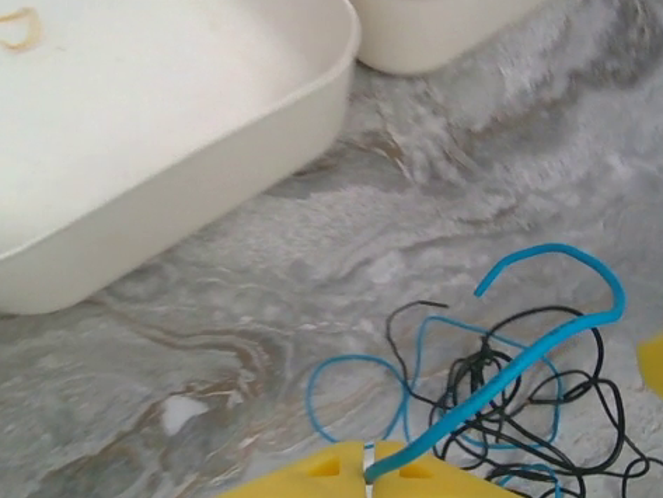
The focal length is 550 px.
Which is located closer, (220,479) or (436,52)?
(220,479)

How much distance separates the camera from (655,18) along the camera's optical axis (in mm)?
413

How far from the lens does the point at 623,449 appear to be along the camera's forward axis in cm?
26.1

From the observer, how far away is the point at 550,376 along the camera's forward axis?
0.28 meters

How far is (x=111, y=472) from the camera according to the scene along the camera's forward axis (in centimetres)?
26.1

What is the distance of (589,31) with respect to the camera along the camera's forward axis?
1.333 feet

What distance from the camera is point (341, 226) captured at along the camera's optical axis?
0.33m

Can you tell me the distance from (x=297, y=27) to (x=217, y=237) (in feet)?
0.48

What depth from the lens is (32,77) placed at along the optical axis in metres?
0.38

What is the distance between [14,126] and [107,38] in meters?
0.09

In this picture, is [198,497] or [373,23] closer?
[198,497]

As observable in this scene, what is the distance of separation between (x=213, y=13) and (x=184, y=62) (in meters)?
0.05

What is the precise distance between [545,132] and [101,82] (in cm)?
29.8

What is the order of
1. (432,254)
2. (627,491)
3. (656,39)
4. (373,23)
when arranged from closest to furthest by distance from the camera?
(627,491) → (432,254) → (373,23) → (656,39)

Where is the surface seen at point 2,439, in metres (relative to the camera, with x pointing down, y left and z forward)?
(0.092, 0.159, 0.269)

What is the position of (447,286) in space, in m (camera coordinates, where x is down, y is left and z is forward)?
(0.021, -0.066, 0.306)

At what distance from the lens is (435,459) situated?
8.0 centimetres

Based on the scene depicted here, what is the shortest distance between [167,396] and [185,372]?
0.01 meters

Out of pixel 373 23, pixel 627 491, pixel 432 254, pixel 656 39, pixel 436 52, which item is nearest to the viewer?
pixel 627 491

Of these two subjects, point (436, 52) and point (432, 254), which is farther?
point (436, 52)

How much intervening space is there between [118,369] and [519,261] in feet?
0.74

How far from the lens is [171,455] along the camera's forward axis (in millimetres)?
264

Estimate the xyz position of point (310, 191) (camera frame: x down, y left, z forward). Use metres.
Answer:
(-0.035, 0.012, 0.338)
